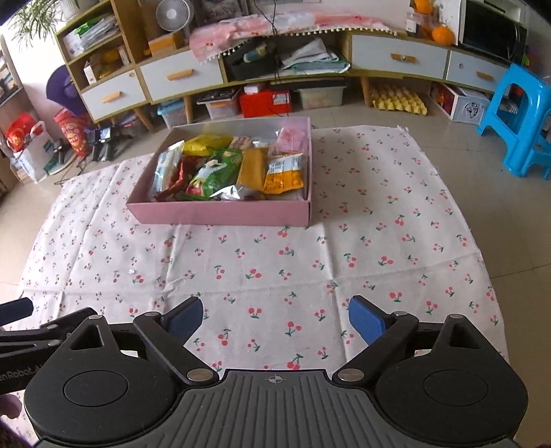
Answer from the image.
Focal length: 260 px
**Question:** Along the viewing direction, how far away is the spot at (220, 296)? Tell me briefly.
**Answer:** The depth of the spot at (220, 296) is 27.2cm.

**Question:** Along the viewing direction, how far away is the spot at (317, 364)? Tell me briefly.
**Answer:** The depth of the spot at (317, 364) is 21.9cm.

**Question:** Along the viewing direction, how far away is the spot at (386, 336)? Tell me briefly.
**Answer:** The depth of the spot at (386, 336) is 7.4cm.

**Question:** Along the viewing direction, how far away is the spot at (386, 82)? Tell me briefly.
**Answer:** The depth of the spot at (386, 82) is 110.0cm.

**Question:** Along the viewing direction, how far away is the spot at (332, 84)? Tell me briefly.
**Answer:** The depth of the spot at (332, 84) is 96.5cm.

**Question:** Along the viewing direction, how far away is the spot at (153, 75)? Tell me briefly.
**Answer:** The depth of the spot at (153, 75) is 87.5cm.

